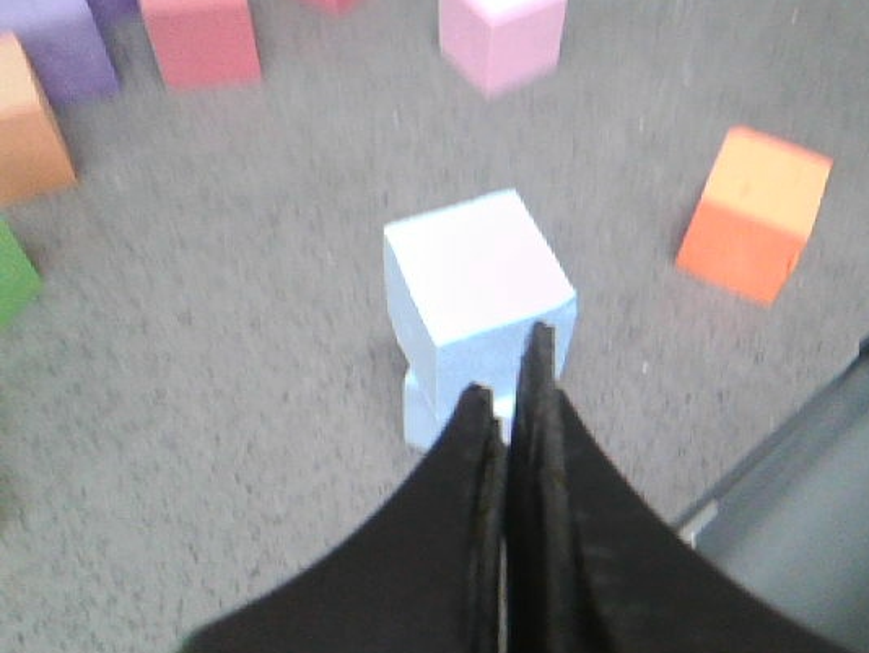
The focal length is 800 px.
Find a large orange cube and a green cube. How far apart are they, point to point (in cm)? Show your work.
Large orange cube: pixel (754, 219), depth ≈ 41.7 cm
Green cube: pixel (20, 282), depth ≈ 40.9 cm
Gap in the image plane ≈ 37.8 cm
Depth gap = 41.7 - 40.9 = 0.8 cm
Distance = √(gap in the image plane² + depth gap²) = √(37.8² + 0.8²) = 37.8 cm
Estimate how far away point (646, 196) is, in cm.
50.7
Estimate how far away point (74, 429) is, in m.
0.379
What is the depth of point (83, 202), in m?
0.465
